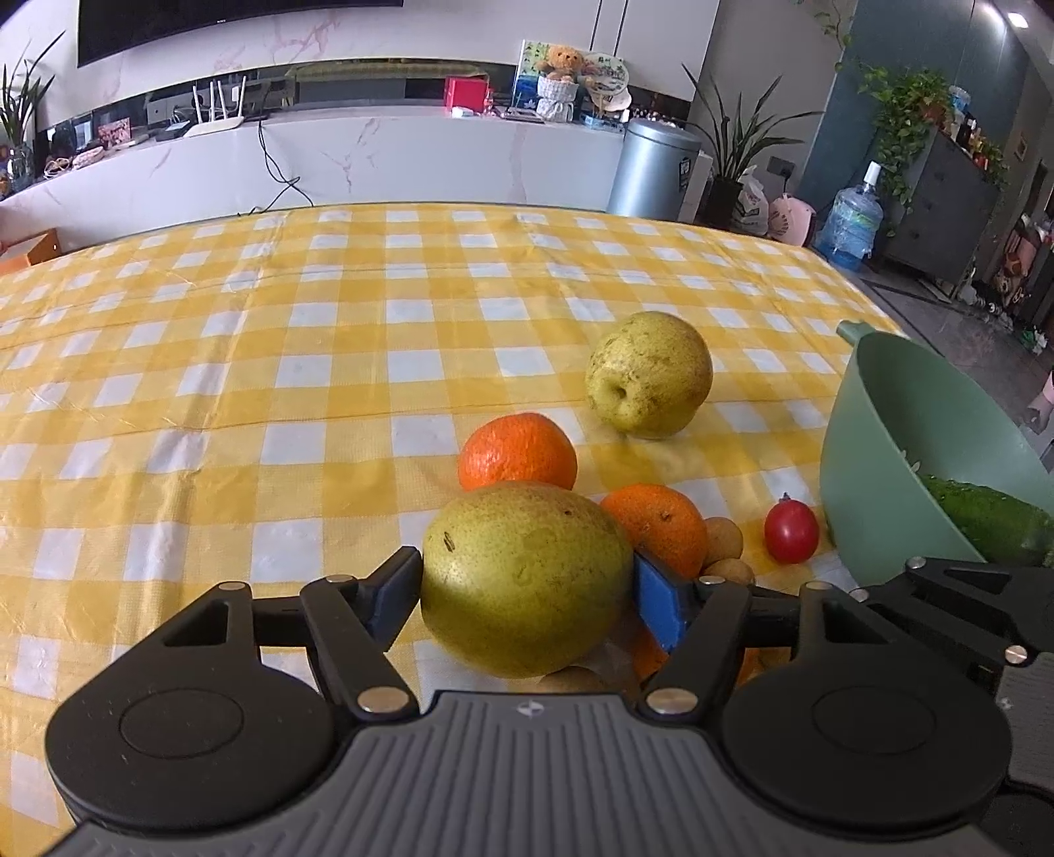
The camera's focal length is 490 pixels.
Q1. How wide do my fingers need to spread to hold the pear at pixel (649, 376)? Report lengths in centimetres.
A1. 5.5

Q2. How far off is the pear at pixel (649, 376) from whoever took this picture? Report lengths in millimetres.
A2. 210

